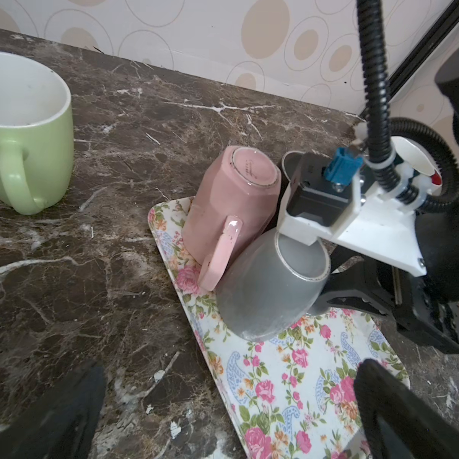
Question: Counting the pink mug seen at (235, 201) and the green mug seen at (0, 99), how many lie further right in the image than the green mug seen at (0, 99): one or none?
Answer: One

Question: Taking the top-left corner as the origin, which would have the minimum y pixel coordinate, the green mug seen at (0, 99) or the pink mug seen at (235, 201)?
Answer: The green mug

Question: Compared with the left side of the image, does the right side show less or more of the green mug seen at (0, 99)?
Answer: Less

